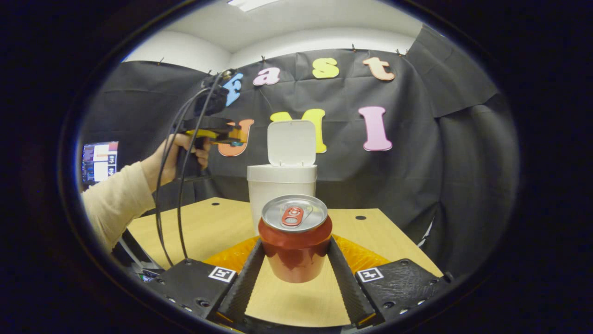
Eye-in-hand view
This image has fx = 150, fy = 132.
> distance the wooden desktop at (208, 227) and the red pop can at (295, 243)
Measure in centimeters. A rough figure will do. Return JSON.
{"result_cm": 62}
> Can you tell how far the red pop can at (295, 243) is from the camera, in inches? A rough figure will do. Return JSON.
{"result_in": 4}
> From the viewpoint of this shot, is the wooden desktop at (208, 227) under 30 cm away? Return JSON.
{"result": false}
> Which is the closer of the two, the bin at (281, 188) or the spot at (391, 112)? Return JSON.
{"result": "bin at (281, 188)"}
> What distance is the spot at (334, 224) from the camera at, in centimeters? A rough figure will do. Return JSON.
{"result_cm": 62}
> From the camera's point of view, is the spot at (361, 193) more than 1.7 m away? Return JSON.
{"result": false}
